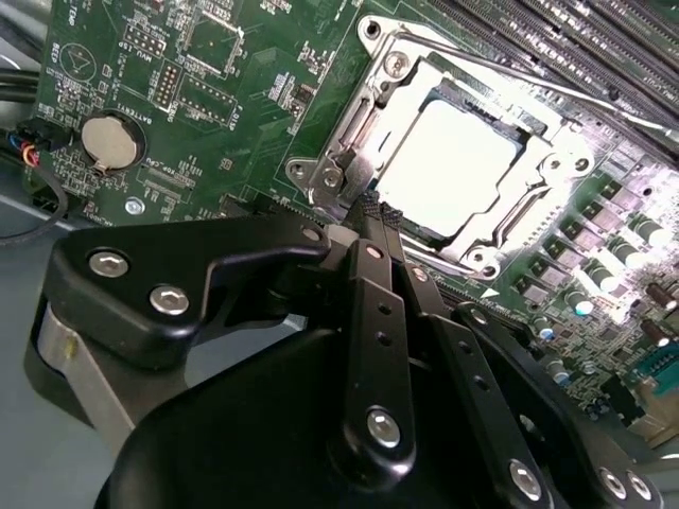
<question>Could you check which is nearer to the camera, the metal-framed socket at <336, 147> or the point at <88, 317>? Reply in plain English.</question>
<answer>I'd say the point at <88, 317>.</answer>
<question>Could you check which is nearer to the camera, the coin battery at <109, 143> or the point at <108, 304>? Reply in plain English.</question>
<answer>I'd say the point at <108, 304>.</answer>
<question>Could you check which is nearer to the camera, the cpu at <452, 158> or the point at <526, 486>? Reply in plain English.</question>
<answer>I'd say the point at <526, 486>.</answer>
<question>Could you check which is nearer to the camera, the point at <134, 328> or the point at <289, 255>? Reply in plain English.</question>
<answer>I'd say the point at <134, 328>.</answer>
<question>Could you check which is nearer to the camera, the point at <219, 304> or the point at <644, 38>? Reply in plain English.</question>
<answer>I'd say the point at <219, 304>.</answer>
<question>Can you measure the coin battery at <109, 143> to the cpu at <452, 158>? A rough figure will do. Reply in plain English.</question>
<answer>About 13 centimetres apart.</answer>
